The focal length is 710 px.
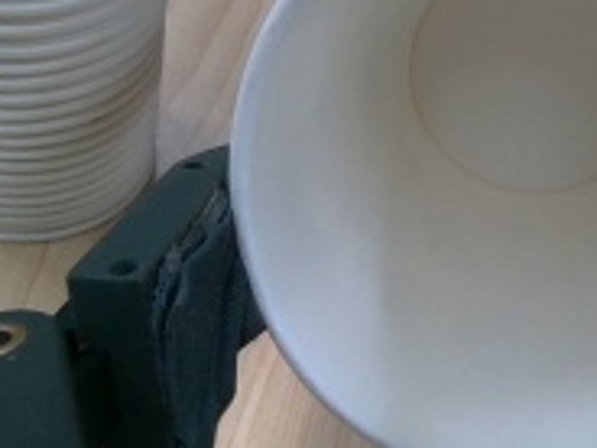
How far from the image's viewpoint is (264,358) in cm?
22.1

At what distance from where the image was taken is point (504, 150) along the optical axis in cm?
14.7

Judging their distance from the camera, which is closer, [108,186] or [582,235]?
[582,235]

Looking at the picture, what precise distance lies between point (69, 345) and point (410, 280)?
5.1 cm

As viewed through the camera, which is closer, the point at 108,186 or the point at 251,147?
the point at 251,147

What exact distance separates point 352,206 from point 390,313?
18mm

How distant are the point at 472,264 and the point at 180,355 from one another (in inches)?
2.32

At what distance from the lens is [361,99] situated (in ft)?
0.378

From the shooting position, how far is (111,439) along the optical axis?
0.264 feet

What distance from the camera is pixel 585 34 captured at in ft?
0.412

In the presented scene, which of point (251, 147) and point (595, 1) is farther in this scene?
point (595, 1)

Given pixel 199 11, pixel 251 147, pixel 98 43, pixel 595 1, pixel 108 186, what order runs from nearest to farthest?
pixel 251 147 < pixel 595 1 < pixel 98 43 < pixel 108 186 < pixel 199 11

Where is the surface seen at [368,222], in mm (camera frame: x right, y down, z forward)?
(11, 0, 112)

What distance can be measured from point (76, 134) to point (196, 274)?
0.121 meters

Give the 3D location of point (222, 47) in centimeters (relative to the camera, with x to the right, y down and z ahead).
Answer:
(-2.8, -6.9, 28.1)

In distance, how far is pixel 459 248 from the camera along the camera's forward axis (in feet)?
0.409

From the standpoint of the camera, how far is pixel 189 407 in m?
0.084

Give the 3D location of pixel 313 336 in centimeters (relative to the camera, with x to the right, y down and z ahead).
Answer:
(0.2, 1.4, 9.1)

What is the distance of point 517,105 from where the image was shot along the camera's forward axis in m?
0.140

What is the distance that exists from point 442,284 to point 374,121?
0.105 ft

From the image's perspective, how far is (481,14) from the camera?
13.1 centimetres

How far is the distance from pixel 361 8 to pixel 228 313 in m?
0.043

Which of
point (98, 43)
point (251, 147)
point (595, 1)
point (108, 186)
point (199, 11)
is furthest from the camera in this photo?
point (199, 11)
